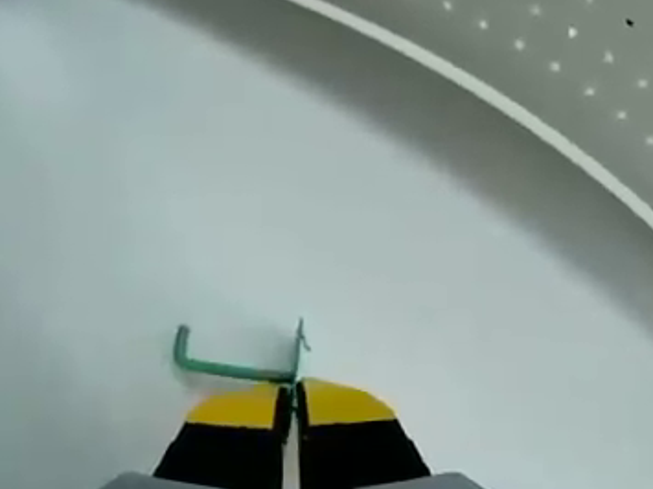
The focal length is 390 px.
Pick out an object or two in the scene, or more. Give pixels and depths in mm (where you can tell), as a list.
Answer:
- table [63,168]: 166 mm
- green wire hook [229,370]

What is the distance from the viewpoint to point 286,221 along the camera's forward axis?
0.169 meters

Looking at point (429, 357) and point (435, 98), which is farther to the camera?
point (435, 98)

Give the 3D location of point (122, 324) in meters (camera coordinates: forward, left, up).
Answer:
(0.135, 0.078, -0.033)

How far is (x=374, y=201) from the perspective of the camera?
0.181 metres

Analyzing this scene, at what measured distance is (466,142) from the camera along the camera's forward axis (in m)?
0.210

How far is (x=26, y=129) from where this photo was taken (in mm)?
175

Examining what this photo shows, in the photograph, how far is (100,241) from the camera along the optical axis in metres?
0.150

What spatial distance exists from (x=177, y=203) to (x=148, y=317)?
0.055 meters

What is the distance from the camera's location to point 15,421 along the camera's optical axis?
0.344 feet

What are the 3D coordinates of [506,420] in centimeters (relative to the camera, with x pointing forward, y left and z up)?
(13.6, -7.4, -7.3)

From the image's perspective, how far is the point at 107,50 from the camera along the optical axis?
0.219 metres

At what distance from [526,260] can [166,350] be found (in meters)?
0.166

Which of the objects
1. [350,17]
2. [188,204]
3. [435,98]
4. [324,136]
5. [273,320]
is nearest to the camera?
[273,320]

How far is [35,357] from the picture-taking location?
0.120 m

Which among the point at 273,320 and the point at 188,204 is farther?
the point at 188,204

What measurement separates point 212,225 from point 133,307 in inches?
1.95

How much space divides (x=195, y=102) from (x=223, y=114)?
0.068 ft
